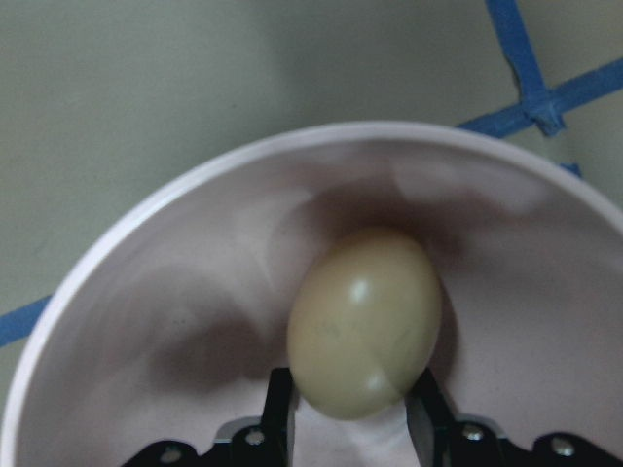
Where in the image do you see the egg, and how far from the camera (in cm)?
(364, 321), 13.6 cm

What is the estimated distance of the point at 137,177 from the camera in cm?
15.3

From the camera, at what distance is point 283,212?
151 millimetres

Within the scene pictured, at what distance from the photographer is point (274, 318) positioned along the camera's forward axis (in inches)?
6.19

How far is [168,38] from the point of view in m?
0.149

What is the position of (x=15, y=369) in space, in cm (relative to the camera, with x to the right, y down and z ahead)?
(-10.6, 4.7, 15.9)

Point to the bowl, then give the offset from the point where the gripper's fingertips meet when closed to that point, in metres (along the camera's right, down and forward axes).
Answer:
[164, 281], offset (-0.057, -0.044, -0.027)

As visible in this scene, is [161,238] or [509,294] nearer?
[161,238]

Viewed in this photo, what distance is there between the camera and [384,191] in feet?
0.486

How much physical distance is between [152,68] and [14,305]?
94 millimetres

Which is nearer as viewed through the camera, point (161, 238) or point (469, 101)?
point (161, 238)

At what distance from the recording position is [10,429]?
0.092 meters

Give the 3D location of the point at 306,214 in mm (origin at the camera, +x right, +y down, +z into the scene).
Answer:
(-3, -7, 154)

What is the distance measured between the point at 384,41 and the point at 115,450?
15.0 centimetres

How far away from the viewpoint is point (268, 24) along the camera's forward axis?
150 millimetres

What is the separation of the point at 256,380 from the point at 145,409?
3.7 centimetres

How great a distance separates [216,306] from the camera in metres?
0.153

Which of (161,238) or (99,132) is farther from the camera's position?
(99,132)

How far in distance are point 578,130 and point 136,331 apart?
16.1cm
